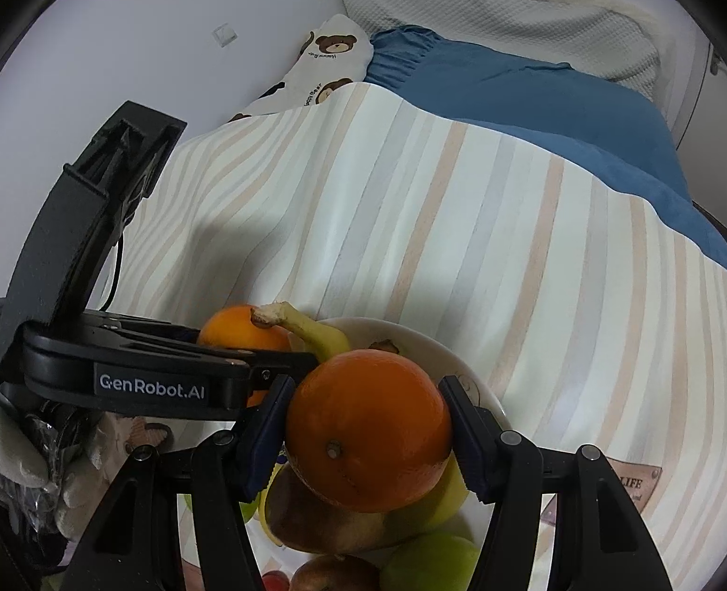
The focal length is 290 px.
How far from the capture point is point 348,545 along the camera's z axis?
0.342ft

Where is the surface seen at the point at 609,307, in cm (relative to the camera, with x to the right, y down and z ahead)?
(15.9, 0.5, 13.7)

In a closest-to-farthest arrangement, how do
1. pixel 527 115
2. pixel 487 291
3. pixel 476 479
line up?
pixel 476 479
pixel 487 291
pixel 527 115

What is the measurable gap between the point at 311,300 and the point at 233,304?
0.070 metres

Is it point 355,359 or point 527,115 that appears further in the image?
point 527,115

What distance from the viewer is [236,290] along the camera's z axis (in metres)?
0.216

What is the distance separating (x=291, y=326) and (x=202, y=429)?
146mm

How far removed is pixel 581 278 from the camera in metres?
0.150

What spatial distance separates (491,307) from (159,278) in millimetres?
311

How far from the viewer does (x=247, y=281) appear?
8.51 inches

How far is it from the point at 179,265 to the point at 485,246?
0.274m

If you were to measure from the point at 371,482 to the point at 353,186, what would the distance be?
0.609 ft

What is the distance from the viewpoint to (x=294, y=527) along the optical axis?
10.8 centimetres

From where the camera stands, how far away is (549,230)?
167 millimetres

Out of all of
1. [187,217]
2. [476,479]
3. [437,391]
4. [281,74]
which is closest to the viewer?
[476,479]

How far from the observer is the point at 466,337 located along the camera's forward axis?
164mm

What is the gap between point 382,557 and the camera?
4.57 inches

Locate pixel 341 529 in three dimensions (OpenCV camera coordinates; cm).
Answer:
(-1.1, 11.2, 10.6)

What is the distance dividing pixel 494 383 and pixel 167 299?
0.288 meters

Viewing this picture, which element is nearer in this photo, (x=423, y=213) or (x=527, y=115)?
(x=423, y=213)

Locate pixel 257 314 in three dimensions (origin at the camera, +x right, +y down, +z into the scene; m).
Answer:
(-0.052, 0.009, 0.134)

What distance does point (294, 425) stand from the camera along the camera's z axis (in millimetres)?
88
